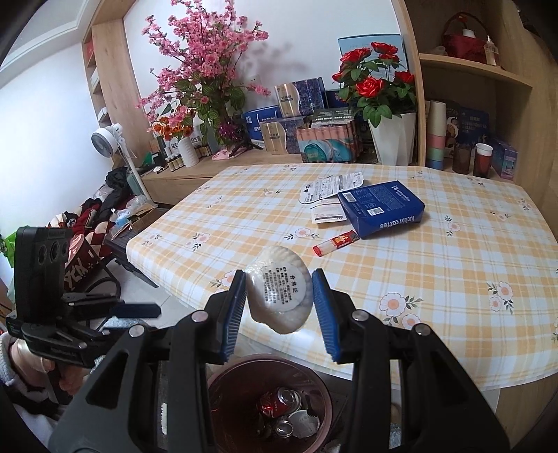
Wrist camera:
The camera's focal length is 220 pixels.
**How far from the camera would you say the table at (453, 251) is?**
Looks like 284 mm.

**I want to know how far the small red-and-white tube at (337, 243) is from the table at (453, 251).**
I'd say 223 mm.

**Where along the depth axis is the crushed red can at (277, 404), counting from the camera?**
Roughly 423 mm.

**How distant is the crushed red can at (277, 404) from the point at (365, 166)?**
Best guess: 745 mm.

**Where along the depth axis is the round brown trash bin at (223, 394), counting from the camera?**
That's 359 mm.

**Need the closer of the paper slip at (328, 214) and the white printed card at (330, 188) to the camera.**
Going with the paper slip.

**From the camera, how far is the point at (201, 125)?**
The point at (201, 125) sits about 1172 mm away.

